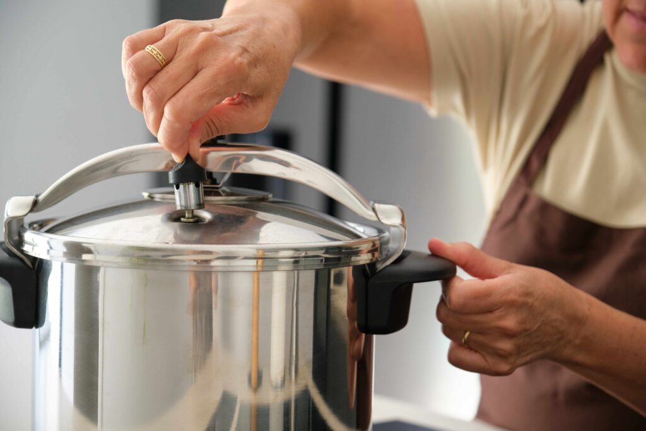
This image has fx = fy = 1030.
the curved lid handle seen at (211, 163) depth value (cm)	72.1
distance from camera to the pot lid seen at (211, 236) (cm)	67.5
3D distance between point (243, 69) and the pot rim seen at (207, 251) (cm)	16.1
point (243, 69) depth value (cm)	74.8
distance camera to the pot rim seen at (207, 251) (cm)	65.2
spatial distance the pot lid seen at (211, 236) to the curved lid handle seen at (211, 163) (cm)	6.8
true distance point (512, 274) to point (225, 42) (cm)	32.0
